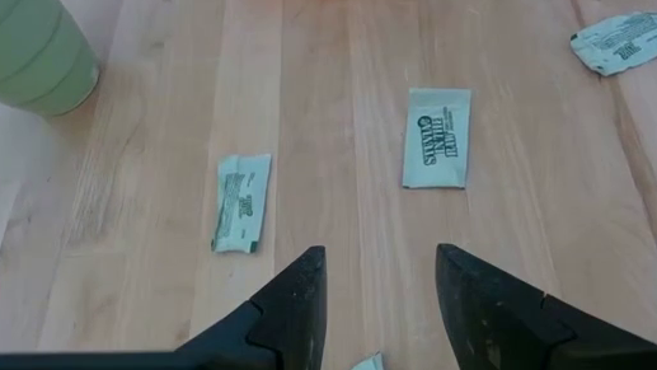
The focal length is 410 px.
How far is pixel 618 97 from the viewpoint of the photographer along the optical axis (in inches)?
8.42

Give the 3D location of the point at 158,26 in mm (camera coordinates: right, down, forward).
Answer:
(-131, -123, 321)

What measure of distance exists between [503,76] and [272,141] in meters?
0.141

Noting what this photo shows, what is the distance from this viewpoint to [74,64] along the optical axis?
284 millimetres

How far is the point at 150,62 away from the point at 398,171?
0.205 m

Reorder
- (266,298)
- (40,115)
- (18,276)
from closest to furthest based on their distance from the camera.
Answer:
1. (266,298)
2. (18,276)
3. (40,115)

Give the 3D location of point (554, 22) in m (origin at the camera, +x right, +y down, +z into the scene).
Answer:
(0.136, -0.098, 0.242)

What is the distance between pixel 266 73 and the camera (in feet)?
0.906

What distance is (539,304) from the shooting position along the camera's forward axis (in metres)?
0.070

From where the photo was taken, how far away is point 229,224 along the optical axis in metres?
0.235

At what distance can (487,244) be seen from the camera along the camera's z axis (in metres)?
0.199

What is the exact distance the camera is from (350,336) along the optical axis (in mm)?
197

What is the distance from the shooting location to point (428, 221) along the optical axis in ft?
0.691

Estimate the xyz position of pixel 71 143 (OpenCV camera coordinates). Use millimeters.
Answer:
(-179, -29, 291)

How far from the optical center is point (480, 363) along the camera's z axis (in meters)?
0.079

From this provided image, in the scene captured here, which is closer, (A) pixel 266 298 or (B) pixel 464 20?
(A) pixel 266 298

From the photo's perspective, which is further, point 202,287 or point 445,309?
point 202,287

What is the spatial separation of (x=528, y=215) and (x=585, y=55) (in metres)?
0.103

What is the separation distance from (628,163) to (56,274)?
0.323 metres

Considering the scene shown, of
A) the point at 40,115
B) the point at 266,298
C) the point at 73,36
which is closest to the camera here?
the point at 266,298

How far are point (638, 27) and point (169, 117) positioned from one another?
29.0 cm

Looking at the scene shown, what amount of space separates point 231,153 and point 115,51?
0.149m
